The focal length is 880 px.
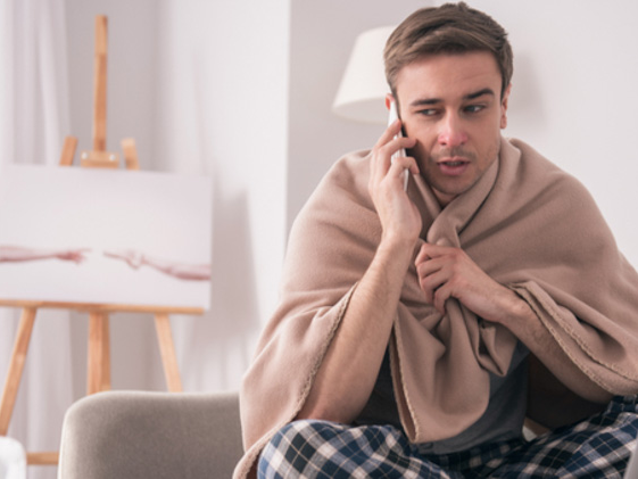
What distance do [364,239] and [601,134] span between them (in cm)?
96

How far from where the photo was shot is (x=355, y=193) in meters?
1.55

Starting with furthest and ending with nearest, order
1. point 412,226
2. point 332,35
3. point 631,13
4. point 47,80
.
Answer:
1. point 47,80
2. point 332,35
3. point 631,13
4. point 412,226

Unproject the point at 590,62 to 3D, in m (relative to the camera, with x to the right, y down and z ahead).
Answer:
(0.69, -0.45, 2.19)

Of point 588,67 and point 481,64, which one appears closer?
point 481,64

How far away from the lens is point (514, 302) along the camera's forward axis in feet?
4.45

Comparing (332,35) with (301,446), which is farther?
(332,35)

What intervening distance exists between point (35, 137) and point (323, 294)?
246 centimetres

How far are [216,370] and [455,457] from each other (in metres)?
2.12

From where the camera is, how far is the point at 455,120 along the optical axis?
1.42 m

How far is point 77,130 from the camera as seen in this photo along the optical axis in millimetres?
3752

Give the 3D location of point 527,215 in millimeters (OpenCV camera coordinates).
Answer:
(359, -41, 1499)

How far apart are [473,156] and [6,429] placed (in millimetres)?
1966

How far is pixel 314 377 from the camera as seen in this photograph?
1.32m

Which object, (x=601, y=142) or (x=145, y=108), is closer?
(x=601, y=142)

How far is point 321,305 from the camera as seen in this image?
1.40 meters

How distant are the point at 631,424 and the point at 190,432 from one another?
2.83 feet

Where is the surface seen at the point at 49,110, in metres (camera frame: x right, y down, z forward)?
(-1.07, -0.51, 3.52)

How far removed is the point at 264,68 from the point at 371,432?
211 cm

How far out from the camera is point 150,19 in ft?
13.0

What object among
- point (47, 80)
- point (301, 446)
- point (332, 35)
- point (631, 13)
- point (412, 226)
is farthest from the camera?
point (47, 80)

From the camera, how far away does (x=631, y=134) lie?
207 cm

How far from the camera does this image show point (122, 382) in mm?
3846
